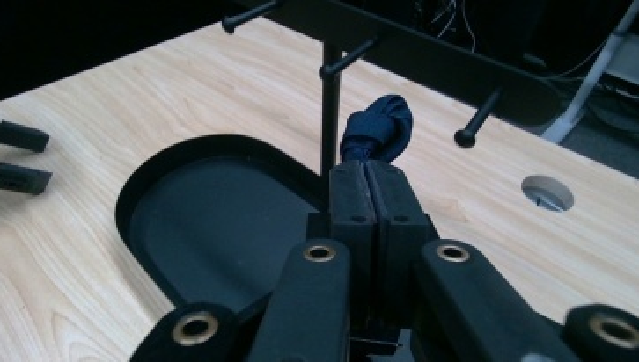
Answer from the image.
The point at column 347, row 46 lies at roughly 21 centimeters from the camera.
In the real scene, the point at column 393, row 86 and the point at column 222, row 51 are separated by 25 centimeters, point to point.
The camera sees the point at column 518, row 132 at a depth of 43 centimeters.
Of the point at column 393, row 86 and the point at column 55, row 292, the one sitting further away is the point at column 393, row 86.
The nearer to the camera, of the point at column 412, row 41 and the point at column 222, row 51, is the point at column 412, row 41.
